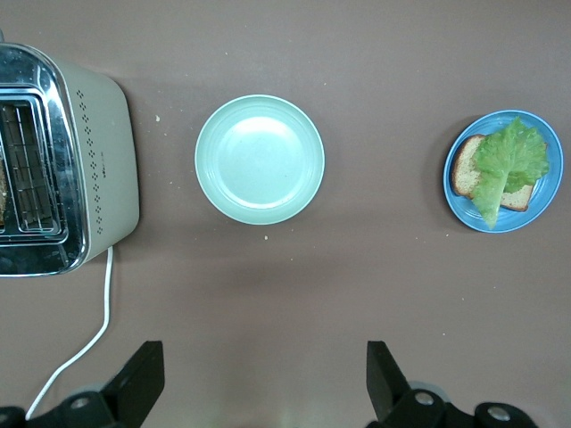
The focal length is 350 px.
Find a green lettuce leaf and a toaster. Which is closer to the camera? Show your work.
Green lettuce leaf: pixel (510, 158), depth ≈ 52.7 cm
Toaster: pixel (70, 187), depth ≈ 37.0 cm
Comparison: 37.0 < 52.7
Closer: toaster
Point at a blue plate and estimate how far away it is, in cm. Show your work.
Position in the image: (510, 220)
Opposite edges: (474, 228), (532, 113)
Size in the image = √((532 - 474)² + (228 - 113)²) = 129 px
Physical size ≈ 20.2 cm
Depth = focal length · physical size / size in the image = 350 · 20.2 / 129 = 54.8 cm
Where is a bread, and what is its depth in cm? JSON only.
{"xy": [465, 173], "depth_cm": 55.6}
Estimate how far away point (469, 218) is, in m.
0.580
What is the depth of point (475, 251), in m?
0.608
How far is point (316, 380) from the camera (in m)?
0.650
